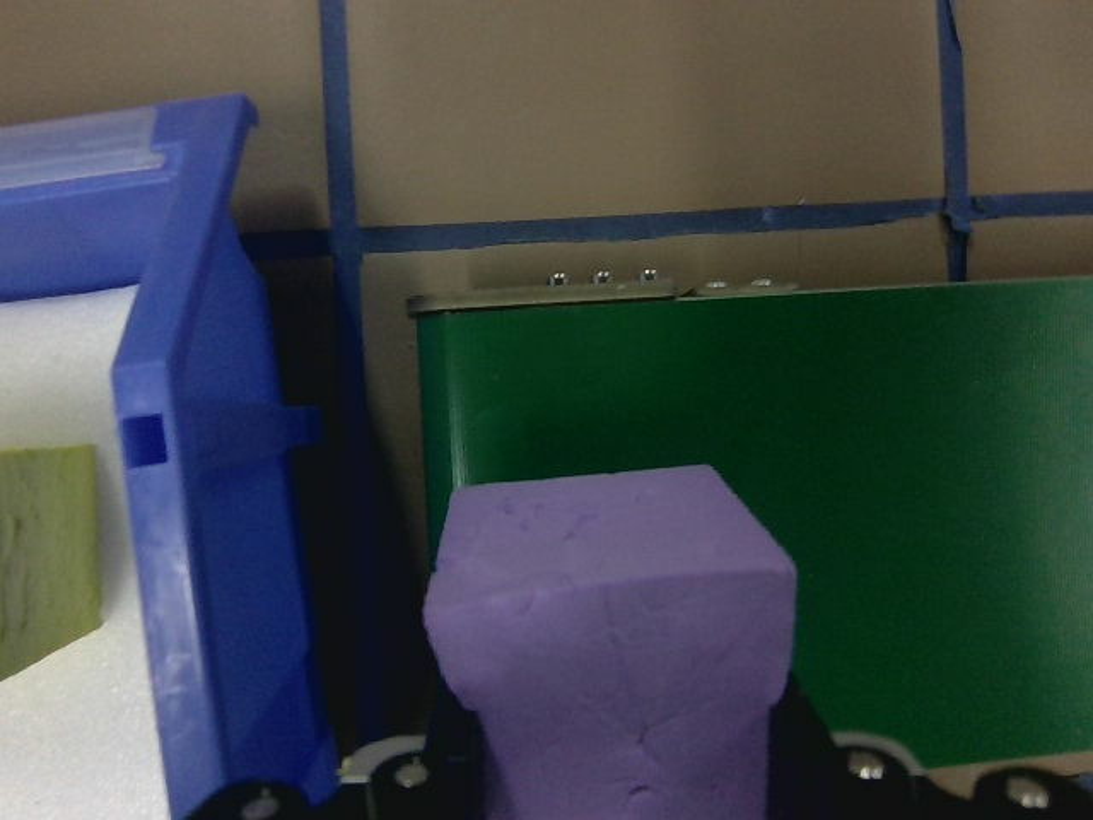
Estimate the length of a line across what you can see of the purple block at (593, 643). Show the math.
True span ≈ 6.1 cm
Edge pixels: (432, 643), (791, 643)
Span in the image = 791 - 432 = 359 px
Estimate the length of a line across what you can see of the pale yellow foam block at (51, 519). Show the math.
True span ≈ 6.0 cm
Edge pixels: (51, 448), (51, 651)
Span in the image = 651 - 448 = 203 px
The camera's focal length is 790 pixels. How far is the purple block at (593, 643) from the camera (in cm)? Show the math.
Depth = focal length × true span / span in the image = 790 × 6.1 / 359 = 13.4 cm
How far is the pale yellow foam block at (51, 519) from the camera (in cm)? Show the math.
Depth = focal length × true span / span in the image = 790 × 6.0 / 203 = 23.3 cm
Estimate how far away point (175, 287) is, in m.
0.184
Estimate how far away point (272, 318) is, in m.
0.296
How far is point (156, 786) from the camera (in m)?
0.262
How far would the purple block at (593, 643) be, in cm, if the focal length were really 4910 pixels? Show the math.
Depth = focal length × true span / span in the image = 4910 × 6.1 / 359 = 83.4 cm
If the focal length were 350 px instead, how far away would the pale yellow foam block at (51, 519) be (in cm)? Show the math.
Depth = focal length × true span / span in the image = 350 × 6.0 / 203 = 10.3 cm
